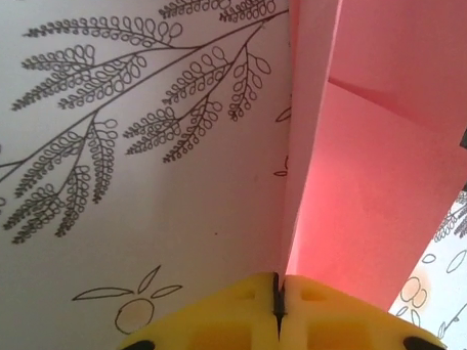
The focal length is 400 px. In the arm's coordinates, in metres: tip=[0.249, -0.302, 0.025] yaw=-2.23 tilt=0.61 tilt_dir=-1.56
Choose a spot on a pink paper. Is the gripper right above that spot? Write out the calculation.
Pink paper: pixel (386, 178)
Going straight down, the gripper lands at: (259, 279)
Error right in the picture ~ 0.031 m
Error up in the picture ~ 0.025 m
Picture right, in the arm's axes = (cos(yaw), sin(yaw)) = (cos(-2.23), sin(-2.23)) = (-0.612, -0.790)
Picture up, in the arm's axes = (-sin(yaw), cos(yaw)) = (0.790, -0.612)
Move = error right * picture right + error up * picture up = 0.031 * (-0.612, -0.790) + 0.025 * (0.790, -0.612) = (0.001, -0.040) m
Target = tip + move = (0.249, -0.302) + (0.001, -0.040) = (0.250, -0.342) m
Distance to move = sqrt(0.001**2 + (-0.040)**2) = 0.040 m
Lined up (within 0.02 m)? 0.040 >= 0.02, so no
